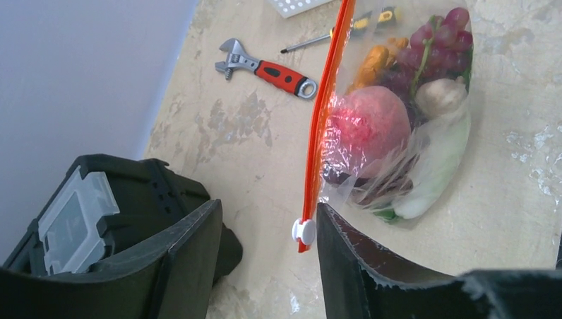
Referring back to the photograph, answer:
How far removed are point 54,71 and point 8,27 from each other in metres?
0.084

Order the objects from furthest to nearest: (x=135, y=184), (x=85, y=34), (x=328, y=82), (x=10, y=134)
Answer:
(x=85, y=34), (x=10, y=134), (x=135, y=184), (x=328, y=82)

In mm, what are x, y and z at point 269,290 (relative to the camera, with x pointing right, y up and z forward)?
(-16, -185, 430)

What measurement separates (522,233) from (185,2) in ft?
2.520

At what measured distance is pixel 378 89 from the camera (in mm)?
222

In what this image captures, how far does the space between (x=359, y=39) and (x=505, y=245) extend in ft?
0.852

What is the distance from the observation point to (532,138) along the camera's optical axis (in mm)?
317

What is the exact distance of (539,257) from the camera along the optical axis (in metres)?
0.291

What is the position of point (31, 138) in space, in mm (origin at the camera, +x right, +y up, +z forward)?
(-438, 37, 533)

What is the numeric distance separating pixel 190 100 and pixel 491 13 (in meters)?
0.527

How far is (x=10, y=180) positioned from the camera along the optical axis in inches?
20.53

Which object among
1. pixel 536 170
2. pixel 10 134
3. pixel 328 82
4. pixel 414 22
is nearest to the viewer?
pixel 328 82

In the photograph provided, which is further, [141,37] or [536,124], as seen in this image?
[141,37]

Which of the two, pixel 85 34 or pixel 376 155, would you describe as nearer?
pixel 376 155

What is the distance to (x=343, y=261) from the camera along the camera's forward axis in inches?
3.42

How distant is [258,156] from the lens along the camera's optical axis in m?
0.503

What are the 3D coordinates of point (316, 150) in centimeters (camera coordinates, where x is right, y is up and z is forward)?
(2.4, 0.6, 20.2)

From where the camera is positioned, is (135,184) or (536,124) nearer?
(536,124)

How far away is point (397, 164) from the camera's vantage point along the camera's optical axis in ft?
0.786

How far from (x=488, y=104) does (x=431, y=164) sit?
0.422 feet

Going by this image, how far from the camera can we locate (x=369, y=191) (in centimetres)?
25.5

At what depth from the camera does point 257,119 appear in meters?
0.525

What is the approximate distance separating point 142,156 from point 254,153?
311 mm
